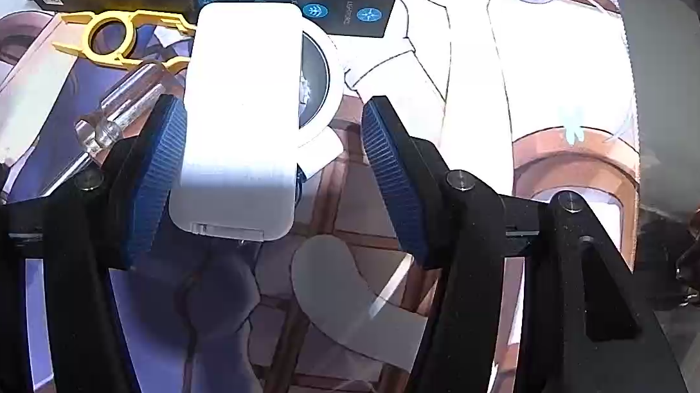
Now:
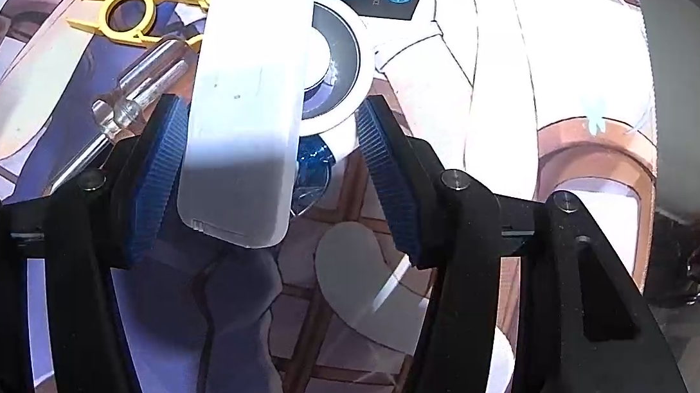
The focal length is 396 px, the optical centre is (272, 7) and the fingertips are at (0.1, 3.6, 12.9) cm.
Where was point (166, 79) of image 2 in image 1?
[144, 102]
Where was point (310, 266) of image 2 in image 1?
[286, 277]
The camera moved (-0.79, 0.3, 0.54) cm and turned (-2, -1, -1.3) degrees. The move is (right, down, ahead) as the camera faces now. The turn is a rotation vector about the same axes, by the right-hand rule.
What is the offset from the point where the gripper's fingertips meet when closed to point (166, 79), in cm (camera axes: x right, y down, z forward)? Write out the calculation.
In image 1: (144, 102)
Lens distortion: too large to triangulate
Depth: about 13.4 cm
Right of the camera = (x - centre x) * depth / focal length = (166 - 272) * 13.4 / 396 = -3.6 cm
Down from the camera = (y - centre y) * depth / focal length = (79 - 7) * 13.4 / 396 = 2.4 cm
From the fingertips = (right, down, depth) - fingertips = (-3.6, 2.4, 13.4) - (0.1, 3.6, 12.9) = (-3.7, -1.2, 0.5) cm
If I closed now, would that point be between the fingertips? maybe
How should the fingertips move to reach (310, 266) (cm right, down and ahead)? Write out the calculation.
In image 1: (286, 277)
Lens distortion: too large to triangulate
Depth: about 11.4 cm
Right of the camera: about 1.3 cm
Down from the camera: about 8.9 cm
From the fingertips = (right, down, depth) - fingertips = (1.3, 8.9, 11.4) - (0.1, 3.6, 12.9) = (1.2, 5.3, -1.5) cm
If I closed now, would that point be between the fingertips? no
